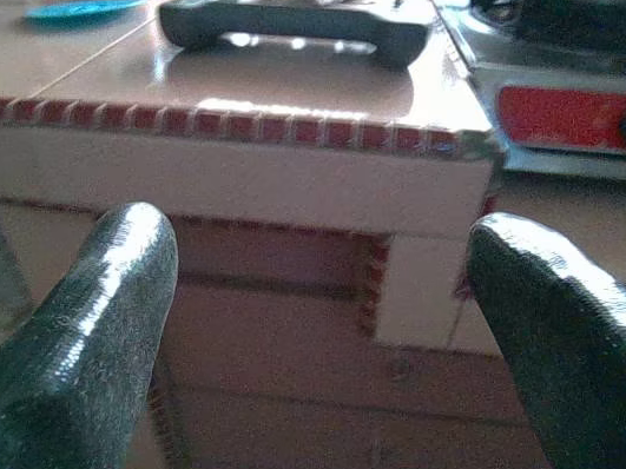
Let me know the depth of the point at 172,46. The point at 172,46 has a depth from the camera of 38.0 centimetres.
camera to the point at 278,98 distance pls The range from the camera to the point at 278,98 is 29.6 centimetres.
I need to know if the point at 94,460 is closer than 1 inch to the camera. no
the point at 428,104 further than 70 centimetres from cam no
